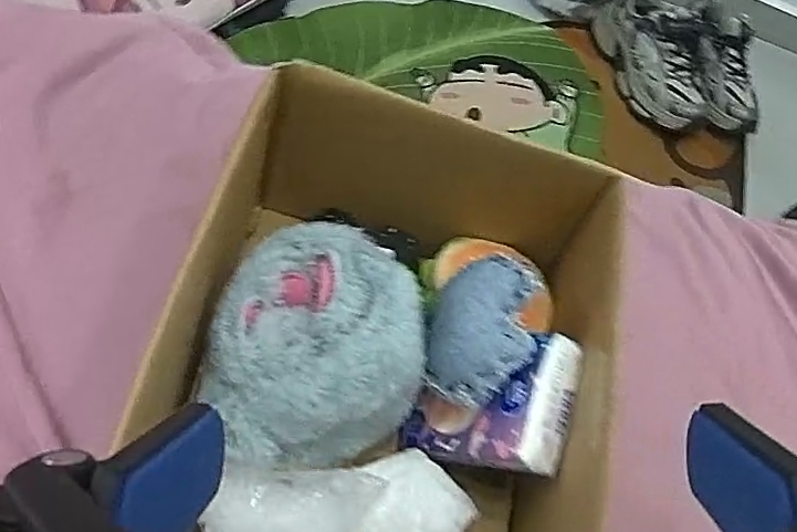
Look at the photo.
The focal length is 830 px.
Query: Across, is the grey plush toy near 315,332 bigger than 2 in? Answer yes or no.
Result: yes
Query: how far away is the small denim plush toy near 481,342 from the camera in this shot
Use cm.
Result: approx. 30.7 cm
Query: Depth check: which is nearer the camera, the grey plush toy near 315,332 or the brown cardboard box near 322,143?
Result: the grey plush toy
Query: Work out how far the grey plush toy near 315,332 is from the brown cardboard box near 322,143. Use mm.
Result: approx. 97 mm
